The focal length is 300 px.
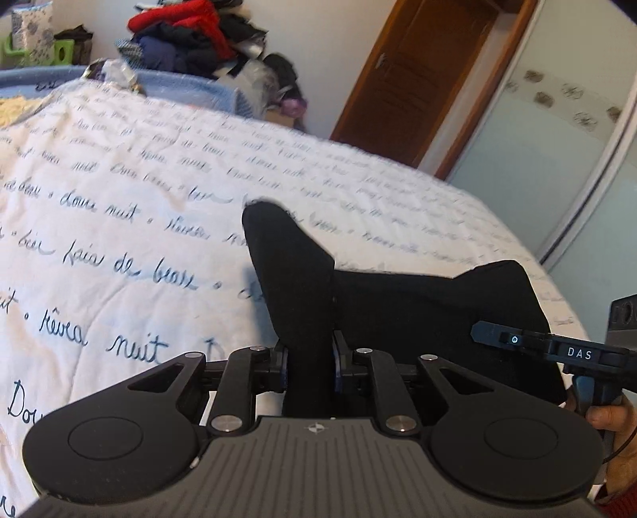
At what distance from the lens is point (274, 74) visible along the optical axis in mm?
1604

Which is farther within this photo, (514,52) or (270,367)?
(514,52)

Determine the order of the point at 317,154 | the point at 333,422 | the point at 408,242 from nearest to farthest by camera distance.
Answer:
the point at 333,422, the point at 408,242, the point at 317,154

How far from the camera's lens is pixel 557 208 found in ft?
2.69

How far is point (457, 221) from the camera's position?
55.8cm

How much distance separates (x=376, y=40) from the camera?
1774 mm

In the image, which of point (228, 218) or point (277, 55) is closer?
point (228, 218)

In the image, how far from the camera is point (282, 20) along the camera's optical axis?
5.184 ft

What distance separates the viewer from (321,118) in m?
2.19

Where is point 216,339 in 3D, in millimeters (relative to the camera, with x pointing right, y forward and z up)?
(-67, 190, -49)

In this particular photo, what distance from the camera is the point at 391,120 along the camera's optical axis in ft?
7.26

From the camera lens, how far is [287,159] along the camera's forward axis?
0.46 meters

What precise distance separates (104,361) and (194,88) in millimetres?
842

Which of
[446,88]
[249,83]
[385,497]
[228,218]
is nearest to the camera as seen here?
[385,497]

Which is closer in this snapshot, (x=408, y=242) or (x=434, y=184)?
(x=408, y=242)

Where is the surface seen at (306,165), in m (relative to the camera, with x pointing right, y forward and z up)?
(-0.015, 0.471, 0.170)

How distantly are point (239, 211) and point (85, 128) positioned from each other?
0.32m

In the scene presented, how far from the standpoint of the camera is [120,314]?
0.17m

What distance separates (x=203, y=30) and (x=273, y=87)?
0.63 meters

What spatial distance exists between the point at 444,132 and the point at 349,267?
8.270 ft

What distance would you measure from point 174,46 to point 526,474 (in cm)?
176.8

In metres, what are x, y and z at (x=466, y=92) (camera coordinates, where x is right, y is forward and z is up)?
(1.295, 1.968, 1.505)

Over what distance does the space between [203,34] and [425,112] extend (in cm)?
187.8
